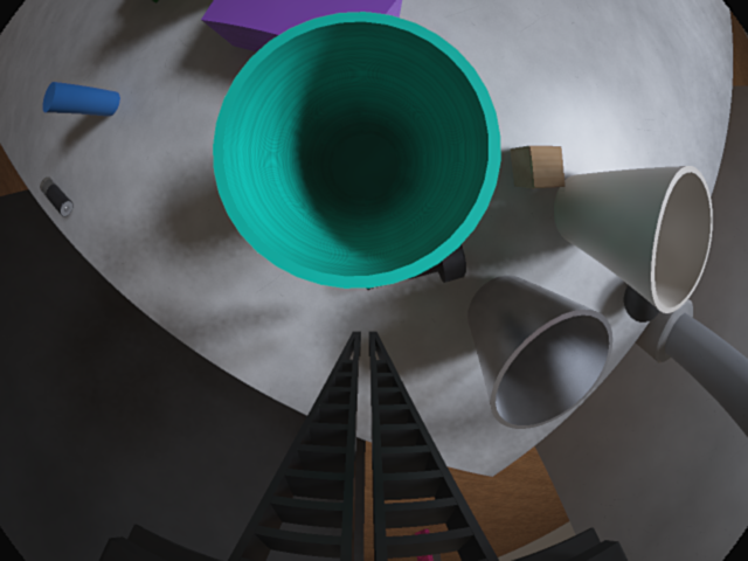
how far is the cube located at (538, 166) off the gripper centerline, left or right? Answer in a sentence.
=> Taken left-right from the claw, the cube located at (538, 166) is located 10.1 centimeters to the right.
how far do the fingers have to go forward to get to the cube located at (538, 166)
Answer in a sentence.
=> Along where the gripper points, the separation between its tips and the cube located at (538, 166) is 2.5 centimeters.
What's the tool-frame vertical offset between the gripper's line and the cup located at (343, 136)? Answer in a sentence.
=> In the gripper's own frame, the cup located at (343, 136)'s up/down displacement from the approach line is 10.1 centimeters up.
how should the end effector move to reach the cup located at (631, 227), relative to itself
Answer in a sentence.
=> For the jaws to reach the cup located at (631, 227), they need to travel 12.4 centimeters to the right, 6.7 centimeters up and 3.2 centimeters back.
